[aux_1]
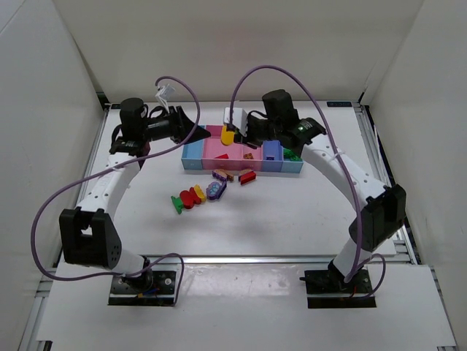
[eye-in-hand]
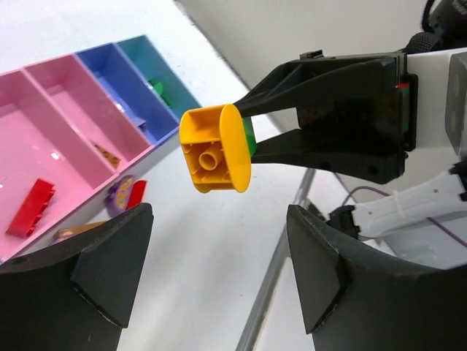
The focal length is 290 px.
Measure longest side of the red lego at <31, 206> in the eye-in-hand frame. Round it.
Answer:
7 centimetres
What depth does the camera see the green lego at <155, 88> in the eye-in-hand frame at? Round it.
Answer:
49 centimetres
